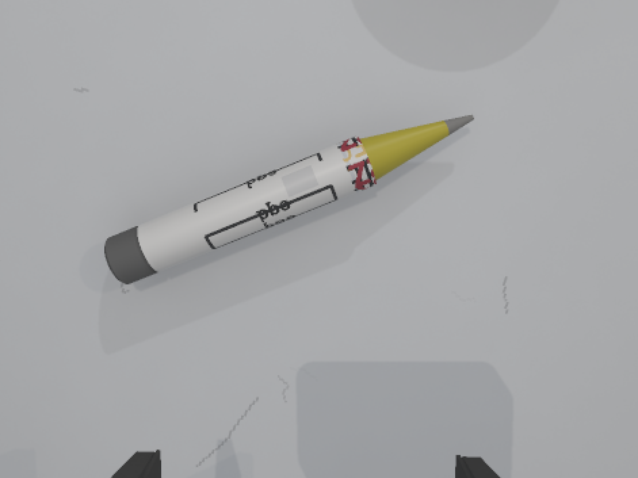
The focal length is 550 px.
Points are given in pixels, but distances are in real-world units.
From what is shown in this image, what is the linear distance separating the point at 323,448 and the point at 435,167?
0.096 metres

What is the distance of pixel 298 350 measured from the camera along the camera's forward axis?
0.173 m

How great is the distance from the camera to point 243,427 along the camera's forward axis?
0.176 meters

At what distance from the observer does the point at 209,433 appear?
0.176 metres

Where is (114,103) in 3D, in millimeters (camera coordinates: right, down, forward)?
(-61, -40, 161)

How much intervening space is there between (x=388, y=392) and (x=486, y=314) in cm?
3.9

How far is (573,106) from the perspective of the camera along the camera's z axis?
164 millimetres

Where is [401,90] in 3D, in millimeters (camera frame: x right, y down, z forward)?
(24, -44, 162)

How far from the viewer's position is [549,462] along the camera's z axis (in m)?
0.180

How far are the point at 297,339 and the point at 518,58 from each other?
10.6cm

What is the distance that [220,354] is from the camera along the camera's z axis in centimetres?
17.3

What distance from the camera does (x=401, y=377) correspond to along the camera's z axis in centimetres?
17.5

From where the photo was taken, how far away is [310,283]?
0.557ft

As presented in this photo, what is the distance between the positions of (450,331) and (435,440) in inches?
1.44
